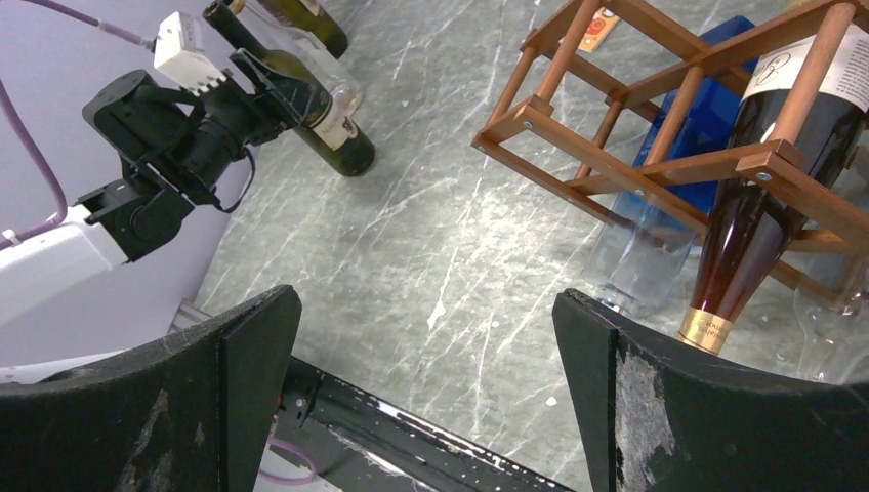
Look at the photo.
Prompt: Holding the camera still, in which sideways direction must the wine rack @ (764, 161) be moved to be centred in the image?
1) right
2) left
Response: 2

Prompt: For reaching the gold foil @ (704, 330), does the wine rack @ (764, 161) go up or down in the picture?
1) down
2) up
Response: 1

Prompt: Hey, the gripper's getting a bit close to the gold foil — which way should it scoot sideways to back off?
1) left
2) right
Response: 1

